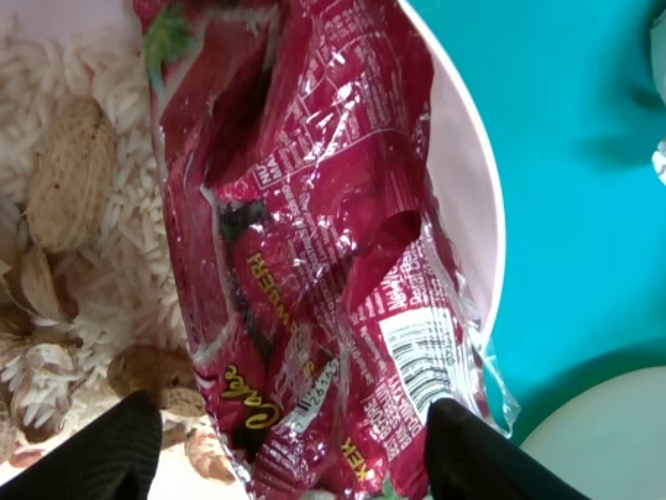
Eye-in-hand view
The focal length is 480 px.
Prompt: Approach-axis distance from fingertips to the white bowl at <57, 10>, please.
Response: Roughly 18 mm.

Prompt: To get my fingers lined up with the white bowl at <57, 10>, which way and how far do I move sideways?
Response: Left: 39 mm.

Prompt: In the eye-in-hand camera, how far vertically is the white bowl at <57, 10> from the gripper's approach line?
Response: Up: 73 mm.

